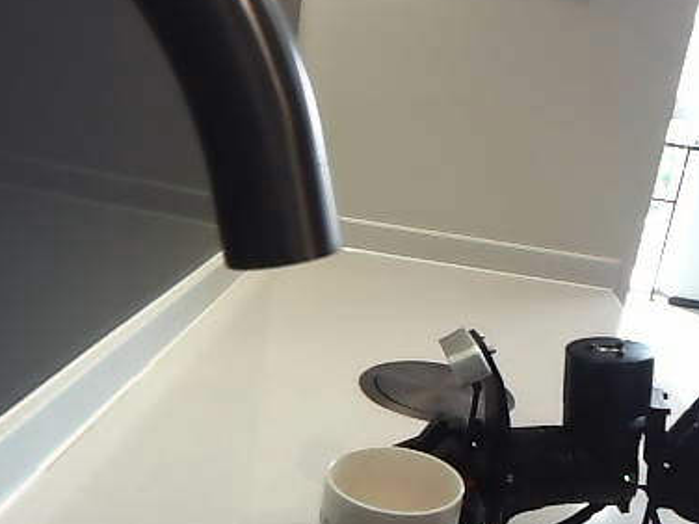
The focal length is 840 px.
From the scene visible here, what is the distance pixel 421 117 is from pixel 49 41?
788 millimetres

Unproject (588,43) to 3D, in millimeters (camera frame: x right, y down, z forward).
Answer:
(361, -330, 1274)

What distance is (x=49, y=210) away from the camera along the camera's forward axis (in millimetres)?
645

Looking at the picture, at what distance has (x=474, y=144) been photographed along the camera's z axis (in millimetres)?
1331

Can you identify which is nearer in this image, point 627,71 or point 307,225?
point 307,225

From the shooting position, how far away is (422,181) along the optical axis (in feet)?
4.446

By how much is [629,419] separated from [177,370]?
0.472m

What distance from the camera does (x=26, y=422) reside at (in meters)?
0.622

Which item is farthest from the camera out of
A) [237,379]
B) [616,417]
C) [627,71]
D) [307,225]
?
[627,71]

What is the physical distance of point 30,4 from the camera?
1.910 ft

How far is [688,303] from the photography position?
377.0cm

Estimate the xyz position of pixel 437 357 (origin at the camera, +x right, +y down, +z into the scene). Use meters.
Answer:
(0.102, 0.111, 0.965)

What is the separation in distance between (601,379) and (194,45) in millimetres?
464

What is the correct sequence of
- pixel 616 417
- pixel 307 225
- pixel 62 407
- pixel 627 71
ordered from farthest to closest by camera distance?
pixel 627 71, pixel 62 407, pixel 616 417, pixel 307 225

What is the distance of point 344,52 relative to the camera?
4.332 feet

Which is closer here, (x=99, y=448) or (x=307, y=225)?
(x=307, y=225)

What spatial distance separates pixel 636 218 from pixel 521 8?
373 mm

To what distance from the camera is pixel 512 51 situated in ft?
4.231

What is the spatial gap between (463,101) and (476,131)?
50 mm

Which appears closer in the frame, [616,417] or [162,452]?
[616,417]

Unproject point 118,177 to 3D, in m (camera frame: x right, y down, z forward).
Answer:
(-0.199, -0.072, 0.761)

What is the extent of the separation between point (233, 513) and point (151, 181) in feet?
1.169

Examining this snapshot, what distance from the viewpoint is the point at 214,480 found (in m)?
0.662
